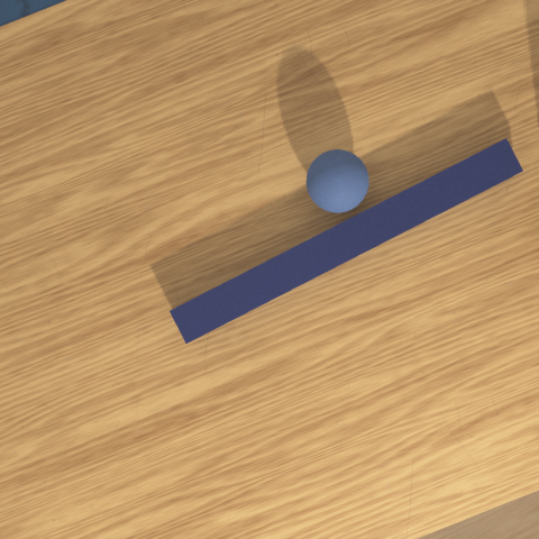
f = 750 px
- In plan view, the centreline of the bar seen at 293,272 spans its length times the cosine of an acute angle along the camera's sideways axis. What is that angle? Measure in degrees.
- Approx. 27 deg
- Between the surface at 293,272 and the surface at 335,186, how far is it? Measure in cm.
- Approx. 6.7 centimeters
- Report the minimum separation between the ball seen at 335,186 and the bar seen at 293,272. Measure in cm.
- Approx. 0.5 centimeters
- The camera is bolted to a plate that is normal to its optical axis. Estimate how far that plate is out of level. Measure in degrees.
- Approx. 4 deg
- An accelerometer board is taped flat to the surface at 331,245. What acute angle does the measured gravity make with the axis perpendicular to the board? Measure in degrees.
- Approx. 0 deg
